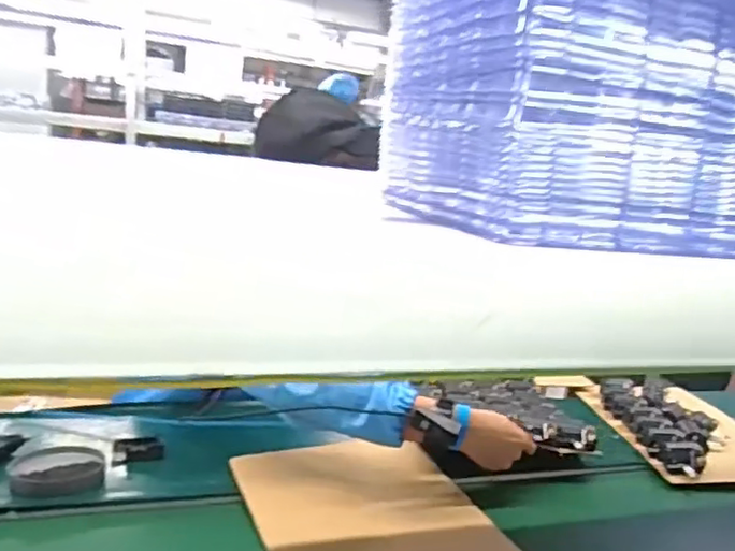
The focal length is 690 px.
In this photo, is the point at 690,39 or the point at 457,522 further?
the point at 457,522

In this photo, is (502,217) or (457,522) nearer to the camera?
(502,217)

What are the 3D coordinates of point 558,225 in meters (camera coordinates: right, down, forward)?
(0.089, -0.023, 0.311)

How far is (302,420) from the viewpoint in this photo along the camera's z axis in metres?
1.025

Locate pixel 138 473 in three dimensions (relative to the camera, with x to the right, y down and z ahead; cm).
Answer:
(-32.0, 28.3, 102.4)

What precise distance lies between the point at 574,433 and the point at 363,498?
366mm

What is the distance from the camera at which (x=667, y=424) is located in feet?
3.960

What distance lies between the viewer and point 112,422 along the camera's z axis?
116.9cm

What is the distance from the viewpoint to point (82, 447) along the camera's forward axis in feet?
3.477

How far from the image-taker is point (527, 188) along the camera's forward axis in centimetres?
30.3

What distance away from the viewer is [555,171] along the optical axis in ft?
0.999

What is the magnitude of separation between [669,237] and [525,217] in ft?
0.272

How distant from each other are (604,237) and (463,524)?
0.680 m

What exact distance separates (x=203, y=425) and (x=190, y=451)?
56 mm

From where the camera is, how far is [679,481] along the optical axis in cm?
105.9

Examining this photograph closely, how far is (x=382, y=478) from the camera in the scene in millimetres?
1012

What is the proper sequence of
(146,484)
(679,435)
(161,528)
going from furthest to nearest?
(679,435), (146,484), (161,528)

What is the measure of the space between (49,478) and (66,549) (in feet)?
0.506

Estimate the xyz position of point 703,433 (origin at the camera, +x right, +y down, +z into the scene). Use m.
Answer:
(0.629, 0.297, 1.202)

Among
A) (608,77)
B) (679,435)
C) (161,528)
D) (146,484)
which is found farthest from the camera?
(679,435)

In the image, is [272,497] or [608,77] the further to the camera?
[272,497]

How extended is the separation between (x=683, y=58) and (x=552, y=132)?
0.258ft

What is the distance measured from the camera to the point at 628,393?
4.604 ft
